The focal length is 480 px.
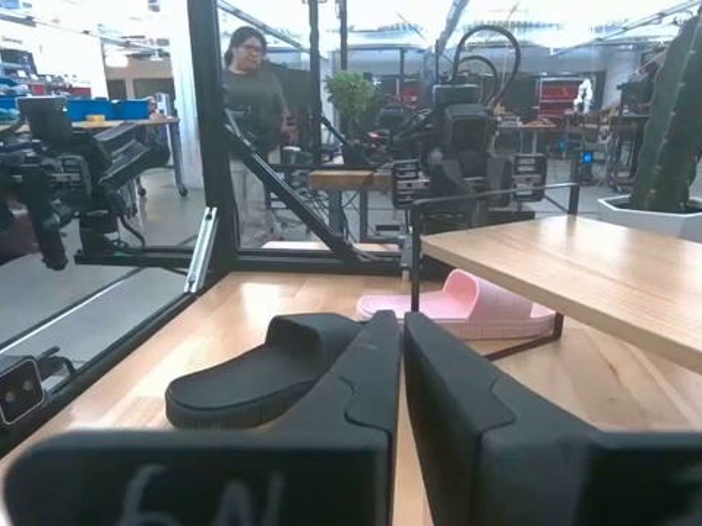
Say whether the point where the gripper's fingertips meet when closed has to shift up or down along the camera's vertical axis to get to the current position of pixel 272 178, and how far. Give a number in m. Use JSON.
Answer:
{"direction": "up", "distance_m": 0.151}

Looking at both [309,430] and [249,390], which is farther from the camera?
[249,390]

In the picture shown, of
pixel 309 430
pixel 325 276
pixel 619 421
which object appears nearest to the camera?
pixel 309 430

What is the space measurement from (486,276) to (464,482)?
0.29 m

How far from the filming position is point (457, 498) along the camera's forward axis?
71 millimetres

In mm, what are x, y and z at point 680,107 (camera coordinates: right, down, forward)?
(379, -179, 534)

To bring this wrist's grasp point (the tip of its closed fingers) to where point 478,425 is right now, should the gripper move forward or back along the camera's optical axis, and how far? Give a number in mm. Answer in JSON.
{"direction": "back", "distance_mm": 48}

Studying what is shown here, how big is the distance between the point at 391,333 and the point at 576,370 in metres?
0.46

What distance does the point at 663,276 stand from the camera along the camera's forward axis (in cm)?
31.0

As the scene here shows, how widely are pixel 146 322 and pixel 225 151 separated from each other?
0.30 metres

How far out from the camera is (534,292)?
12.06 inches

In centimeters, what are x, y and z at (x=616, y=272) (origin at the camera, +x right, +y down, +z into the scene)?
(18.3, 0.7, 32.3)

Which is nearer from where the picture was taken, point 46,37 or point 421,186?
point 421,186

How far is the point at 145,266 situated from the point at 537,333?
25.36 inches

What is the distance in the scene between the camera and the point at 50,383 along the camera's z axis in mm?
460

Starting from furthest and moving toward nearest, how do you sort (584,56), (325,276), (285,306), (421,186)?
(584,56)
(325,276)
(285,306)
(421,186)

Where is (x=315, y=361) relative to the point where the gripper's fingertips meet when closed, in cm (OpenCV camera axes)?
(-4.5, 7.1, 32.5)

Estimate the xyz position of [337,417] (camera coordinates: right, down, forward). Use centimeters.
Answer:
(-0.2, 2.0, 6.0)

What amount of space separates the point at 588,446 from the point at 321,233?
28.53 inches

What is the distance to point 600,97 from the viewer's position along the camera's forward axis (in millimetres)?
4211

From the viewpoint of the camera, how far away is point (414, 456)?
0.36 m

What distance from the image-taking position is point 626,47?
4.04 metres

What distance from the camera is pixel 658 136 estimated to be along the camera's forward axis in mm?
559

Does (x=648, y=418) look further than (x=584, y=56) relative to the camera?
No

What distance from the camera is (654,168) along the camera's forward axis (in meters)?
0.56

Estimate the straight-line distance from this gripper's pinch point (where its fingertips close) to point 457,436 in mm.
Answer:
40

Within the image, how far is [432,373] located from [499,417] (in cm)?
2.1
